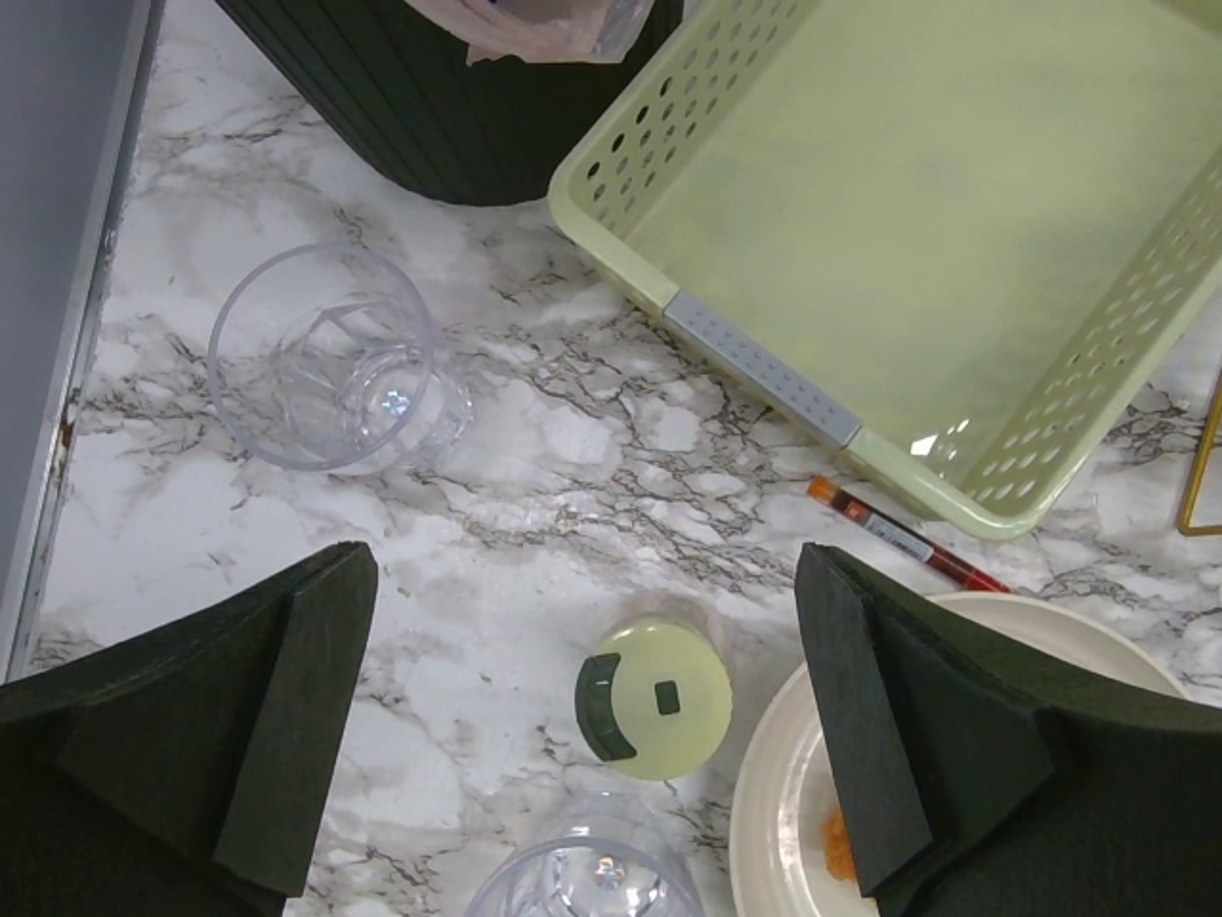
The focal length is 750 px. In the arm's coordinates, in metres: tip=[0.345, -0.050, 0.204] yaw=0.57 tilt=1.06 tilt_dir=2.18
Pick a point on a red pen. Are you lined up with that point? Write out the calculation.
Red pen: pixel (825, 491)
Going straight down, the gripper lands at: (627, 587)
Error right in the picture: about 0.088 m
Error up in the picture: about 0.042 m
Picture right, in the arm's axes = (cos(yaw), sin(yaw)) = (cos(0.57), sin(0.57)) = (0.842, 0.540)
Picture up, in the arm's axes = (-sin(yaw), cos(yaw)) = (-0.540, 0.842)
Move = error right * picture right + error up * picture up = 0.088 * (0.842, 0.540) + 0.042 * (-0.540, 0.842) = (0.051, 0.083) m
New position = tip + move = (0.345, -0.050) + (0.051, 0.083) = (0.396, 0.033) m
Length of the move = sqrt(0.051^2 + 0.083^2) = 0.097 m
Lined up (within 0.02 m)? 0.097 >= 0.02, so no
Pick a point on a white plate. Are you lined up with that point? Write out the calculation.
White plate: pixel (783, 793)
Going straight down, the gripper lands at: (627, 587)
Error right in the picture: about 0.066 m
Error up in the picture: about -0.085 m
Picture right, in the arm's axes = (cos(yaw), sin(yaw)) = (cos(0.57), sin(0.57)) = (0.842, 0.540)
Picture up, in the arm's axes = (-sin(yaw), cos(yaw)) = (-0.540, 0.842)
Move = error right * picture right + error up * picture up = 0.066 * (0.842, 0.540) + (-0.085) * (-0.540, 0.842) = (0.101, -0.036) m
New position = tip + move = (0.345, -0.050) + (0.101, -0.036) = (0.446, -0.086) m
Length of the move = sqrt(0.101^2 + (-0.036)^2) = 0.107 m
Lined up (within 0.02 m)? 0.107 >= 0.02, so no
